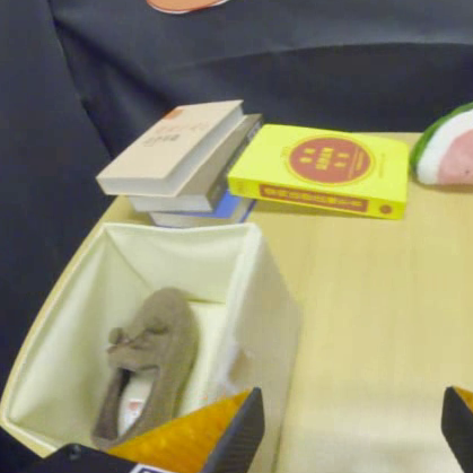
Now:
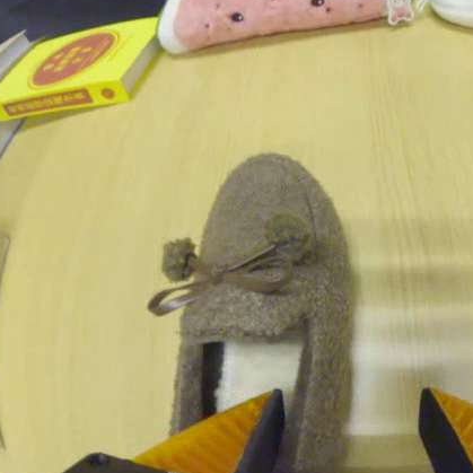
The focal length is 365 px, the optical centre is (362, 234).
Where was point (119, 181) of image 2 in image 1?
[437, 291]
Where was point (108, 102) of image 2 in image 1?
[380, 216]
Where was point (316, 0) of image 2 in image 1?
out of view
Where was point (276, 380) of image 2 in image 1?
out of view
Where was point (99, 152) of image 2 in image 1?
[399, 262]
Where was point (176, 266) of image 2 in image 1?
out of view
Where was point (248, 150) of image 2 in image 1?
out of view
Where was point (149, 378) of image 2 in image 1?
out of view
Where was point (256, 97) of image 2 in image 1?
out of view
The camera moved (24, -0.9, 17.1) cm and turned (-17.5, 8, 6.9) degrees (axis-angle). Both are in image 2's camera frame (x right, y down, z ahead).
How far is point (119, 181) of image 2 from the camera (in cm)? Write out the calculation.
Match in image 1: (437, 291)
Lens distortion: too large to triangulate
Estimated depth: about 26.0 cm
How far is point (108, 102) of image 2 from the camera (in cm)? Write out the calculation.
Match in image 1: (380, 216)
Lens distortion: too large to triangulate
Estimated depth: about 32.1 cm
